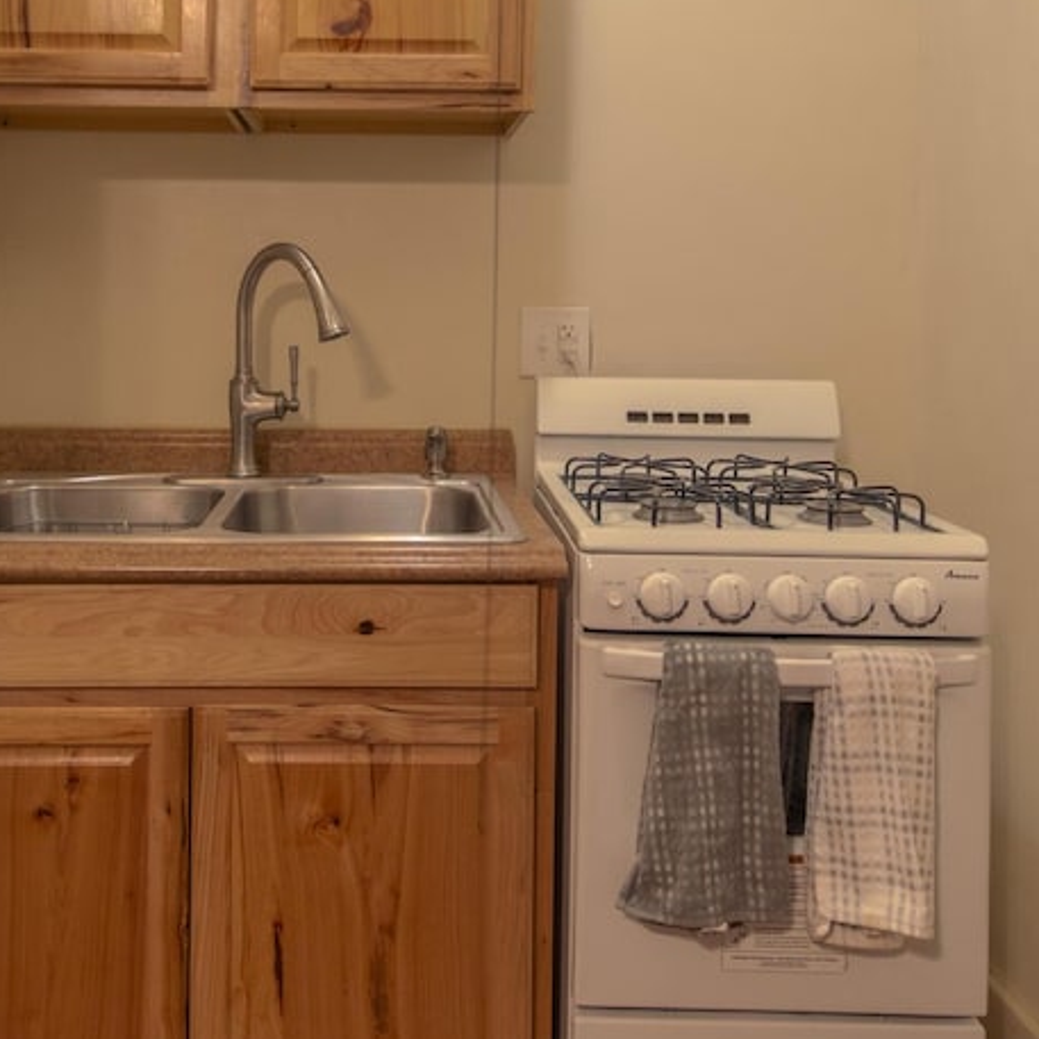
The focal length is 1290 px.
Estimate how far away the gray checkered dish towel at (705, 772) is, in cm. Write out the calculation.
Edges: (702, 642), (702, 937)
Real size ≈ 35.0 cm
Size in the image = 937 - 642 = 295 px
Depth = focal length * real size / size in the image = 1290 * 35.0 / 295 = 153.1 cm
